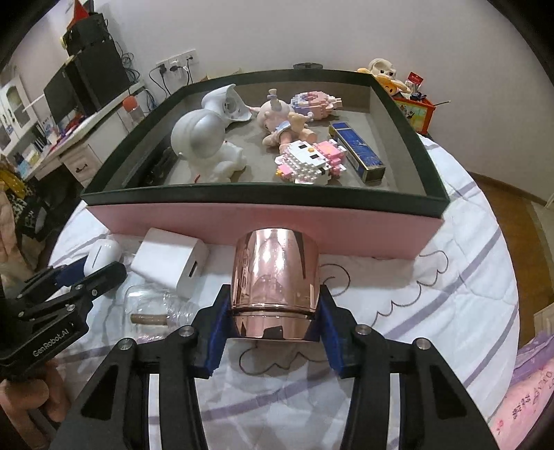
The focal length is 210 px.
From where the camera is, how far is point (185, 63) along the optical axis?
73.8cm

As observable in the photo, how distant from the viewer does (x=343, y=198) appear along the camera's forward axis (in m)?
0.096

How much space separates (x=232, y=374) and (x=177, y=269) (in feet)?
0.242

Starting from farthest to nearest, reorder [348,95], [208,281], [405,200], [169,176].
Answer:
[348,95]
[169,176]
[208,281]
[405,200]

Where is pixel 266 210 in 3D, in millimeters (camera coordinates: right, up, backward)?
(-3, 14, -112)

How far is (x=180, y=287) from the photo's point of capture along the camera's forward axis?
0.125 meters

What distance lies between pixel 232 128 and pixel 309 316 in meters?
0.235

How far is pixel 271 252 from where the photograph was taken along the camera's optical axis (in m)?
0.101

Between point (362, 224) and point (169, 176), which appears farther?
point (169, 176)

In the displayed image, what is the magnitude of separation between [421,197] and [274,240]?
77 mm

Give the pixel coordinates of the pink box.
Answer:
(262, 225)

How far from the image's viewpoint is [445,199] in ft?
0.266

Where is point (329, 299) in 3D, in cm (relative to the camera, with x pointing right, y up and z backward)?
(2.8, -3.1, -10.1)

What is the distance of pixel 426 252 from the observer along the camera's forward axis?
12.7cm

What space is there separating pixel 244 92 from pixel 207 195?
0.756 feet

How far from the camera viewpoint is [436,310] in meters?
0.104

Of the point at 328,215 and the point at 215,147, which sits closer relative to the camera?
the point at 328,215

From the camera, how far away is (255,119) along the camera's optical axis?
244 mm

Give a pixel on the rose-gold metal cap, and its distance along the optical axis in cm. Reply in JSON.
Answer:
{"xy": [275, 273], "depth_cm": 9.5}
